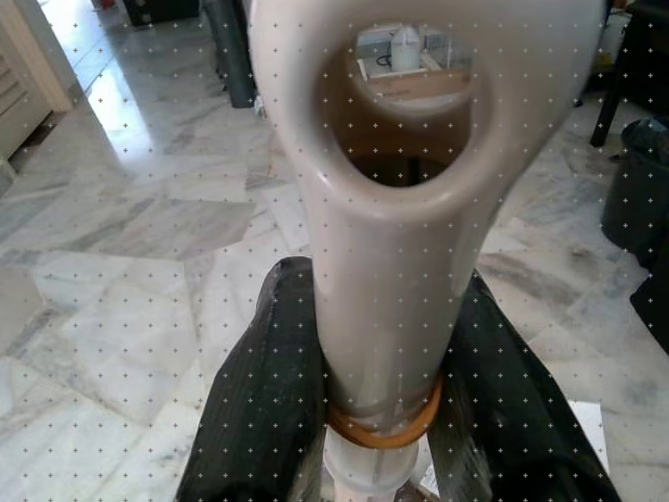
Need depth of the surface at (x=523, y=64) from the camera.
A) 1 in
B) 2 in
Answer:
B)
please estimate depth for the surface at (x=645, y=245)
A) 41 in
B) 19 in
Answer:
A)
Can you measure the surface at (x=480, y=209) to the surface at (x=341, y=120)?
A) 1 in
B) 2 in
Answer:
A)
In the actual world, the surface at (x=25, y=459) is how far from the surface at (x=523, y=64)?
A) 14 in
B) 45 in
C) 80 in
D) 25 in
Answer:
B)
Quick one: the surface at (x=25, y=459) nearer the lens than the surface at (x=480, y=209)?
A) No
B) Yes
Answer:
A)
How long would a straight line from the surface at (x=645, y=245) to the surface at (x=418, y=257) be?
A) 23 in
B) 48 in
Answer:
B)
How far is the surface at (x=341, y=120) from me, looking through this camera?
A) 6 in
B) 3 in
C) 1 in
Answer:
B)
